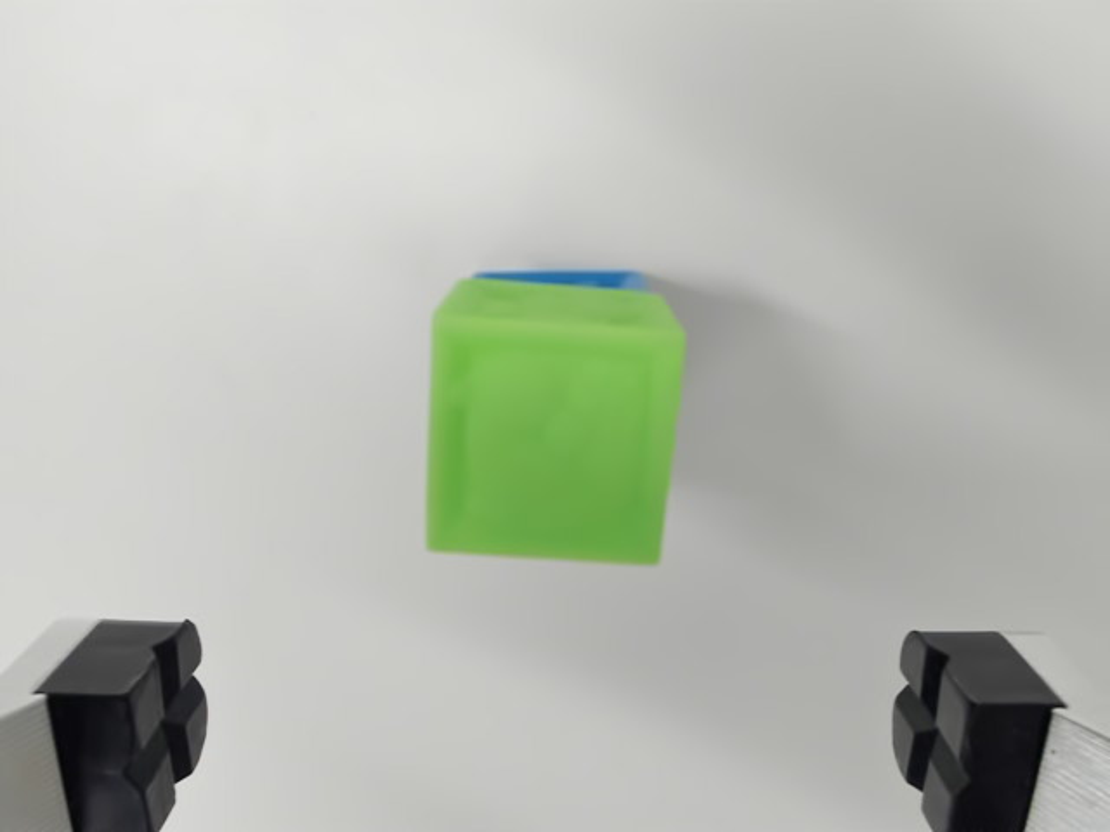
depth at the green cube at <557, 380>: 18.8cm.
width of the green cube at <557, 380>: 5.3cm.
